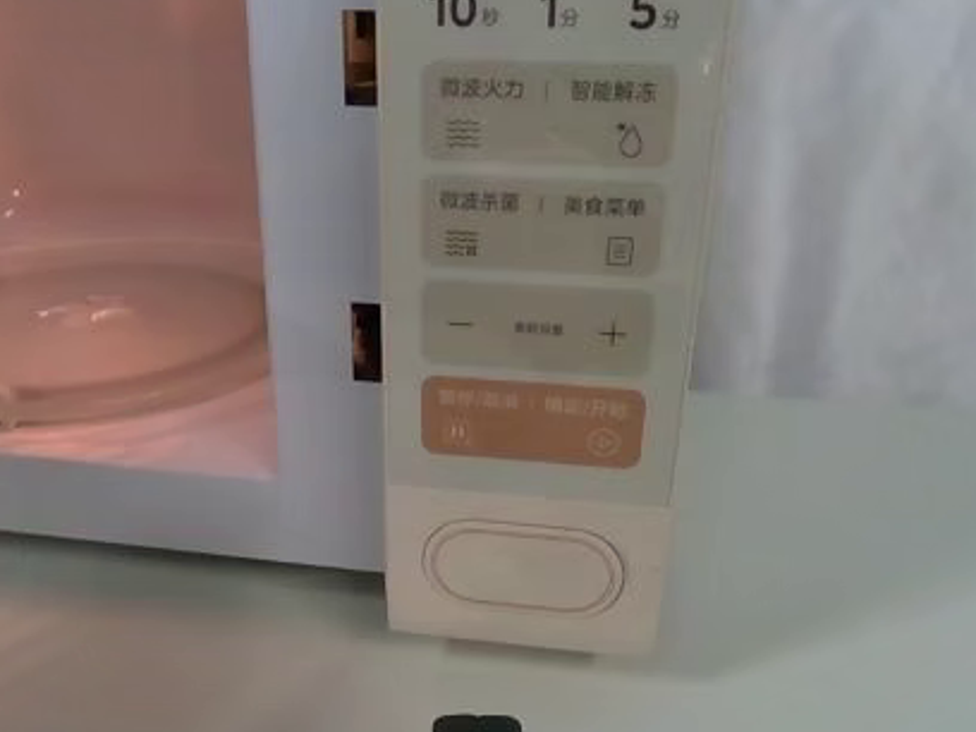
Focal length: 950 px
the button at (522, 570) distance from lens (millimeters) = 270
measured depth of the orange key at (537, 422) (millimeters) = 249
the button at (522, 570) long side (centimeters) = 5.7
